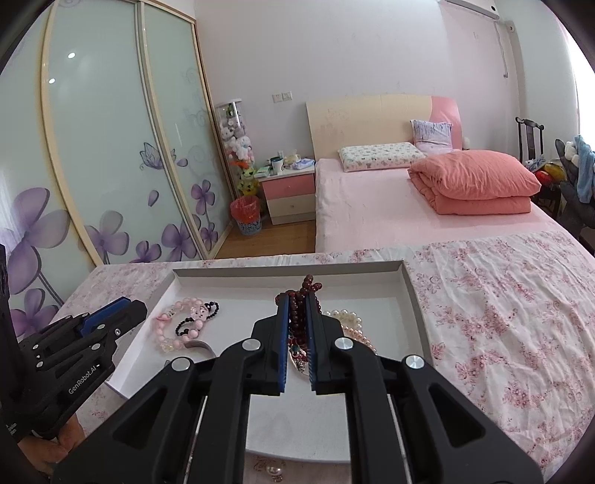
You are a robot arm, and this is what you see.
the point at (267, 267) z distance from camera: 287 mm
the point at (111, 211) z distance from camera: 860 mm
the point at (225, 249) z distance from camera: 1893 mm
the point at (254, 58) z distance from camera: 1578 mm
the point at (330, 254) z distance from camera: 342 mm
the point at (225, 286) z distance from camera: 306 mm
